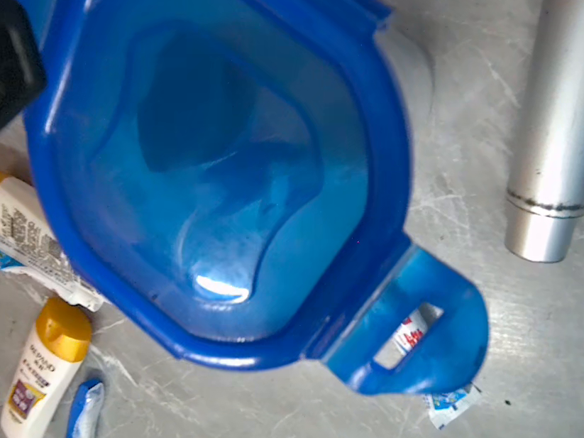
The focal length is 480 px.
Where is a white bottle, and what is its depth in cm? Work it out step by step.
Position in the image: (60, 336)
Edges: (19, 362), (67, 386)
Size in the image = √((67 − 19)² + (386 − 362)²) = 54 px
Actual size ≈ 3.6 cm
Distance from the camera = focal length × actual size ÷ size in the image = 480 × 3.6 ÷ 54 = 32.0 cm
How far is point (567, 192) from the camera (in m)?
0.183
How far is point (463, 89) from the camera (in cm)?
21.3
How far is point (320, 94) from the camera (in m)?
0.084
